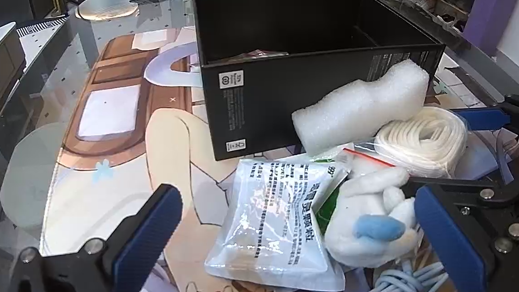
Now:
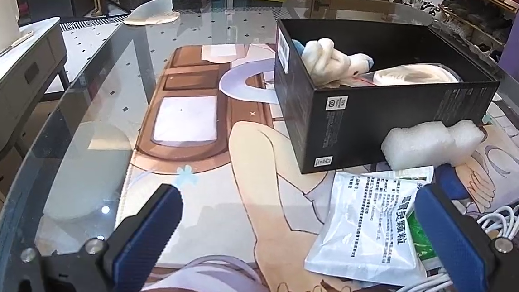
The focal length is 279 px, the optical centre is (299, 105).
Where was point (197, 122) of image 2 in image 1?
[118, 113]
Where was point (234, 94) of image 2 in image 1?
[157, 81]
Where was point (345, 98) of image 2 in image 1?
[240, 73]
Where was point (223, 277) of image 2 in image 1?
hidden
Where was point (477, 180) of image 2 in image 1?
hidden
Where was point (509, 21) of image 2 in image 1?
out of view
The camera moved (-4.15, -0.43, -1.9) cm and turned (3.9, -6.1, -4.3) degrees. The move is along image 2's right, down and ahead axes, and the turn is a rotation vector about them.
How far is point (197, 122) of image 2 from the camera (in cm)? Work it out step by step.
Match in image 1: (118, 113)
Lens distortion: too large to triangulate
Estimated depth ≈ 23.3 cm
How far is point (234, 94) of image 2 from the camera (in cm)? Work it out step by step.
Match in image 1: (157, 81)
Lens distortion: too large to triangulate
Estimated depth ≈ 27.0 cm
